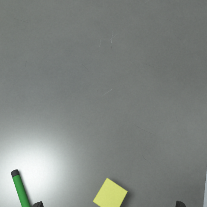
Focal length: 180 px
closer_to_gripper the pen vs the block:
The block.
